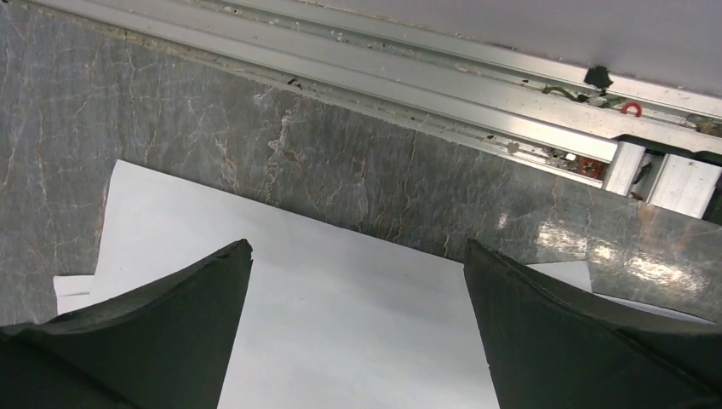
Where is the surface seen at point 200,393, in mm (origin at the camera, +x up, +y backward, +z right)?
(-53, -103, -45)

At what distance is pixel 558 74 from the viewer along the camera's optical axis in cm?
19.4

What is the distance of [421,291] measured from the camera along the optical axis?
0.171 meters

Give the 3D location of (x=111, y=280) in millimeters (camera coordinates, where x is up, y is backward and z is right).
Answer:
(-44, -217, -147)

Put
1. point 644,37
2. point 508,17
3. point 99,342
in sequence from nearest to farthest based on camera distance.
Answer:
point 99,342 → point 644,37 → point 508,17

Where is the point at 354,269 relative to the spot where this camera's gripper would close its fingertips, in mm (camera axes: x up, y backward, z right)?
(-14, -29, -1)

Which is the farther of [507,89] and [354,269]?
[507,89]

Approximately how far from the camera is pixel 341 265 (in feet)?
0.592

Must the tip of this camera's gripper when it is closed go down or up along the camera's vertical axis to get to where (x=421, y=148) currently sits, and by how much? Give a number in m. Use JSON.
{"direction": "up", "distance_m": 0.043}

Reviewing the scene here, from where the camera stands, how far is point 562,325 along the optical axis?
0.078 metres

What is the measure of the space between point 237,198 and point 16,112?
17.0cm

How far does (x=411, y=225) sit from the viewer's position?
6.71 inches

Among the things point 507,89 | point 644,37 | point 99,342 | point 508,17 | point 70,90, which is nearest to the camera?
point 99,342

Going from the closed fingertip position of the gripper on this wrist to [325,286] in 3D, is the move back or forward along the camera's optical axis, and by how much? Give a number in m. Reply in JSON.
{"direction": "forward", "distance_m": 0.033}

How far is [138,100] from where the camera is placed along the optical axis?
0.684ft

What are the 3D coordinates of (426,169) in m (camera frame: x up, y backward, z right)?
(0.017, -0.168, 0.031)

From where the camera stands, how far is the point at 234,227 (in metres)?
0.195

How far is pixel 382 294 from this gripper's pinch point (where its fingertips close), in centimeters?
3.8

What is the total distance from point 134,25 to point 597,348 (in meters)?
0.258

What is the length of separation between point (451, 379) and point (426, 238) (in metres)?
0.066

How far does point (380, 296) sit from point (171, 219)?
0.124 metres

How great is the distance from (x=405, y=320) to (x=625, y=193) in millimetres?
113

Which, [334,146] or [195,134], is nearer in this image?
[334,146]

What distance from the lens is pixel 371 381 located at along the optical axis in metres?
0.178

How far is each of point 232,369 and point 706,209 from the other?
233mm

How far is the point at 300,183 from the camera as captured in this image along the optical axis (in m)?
0.184
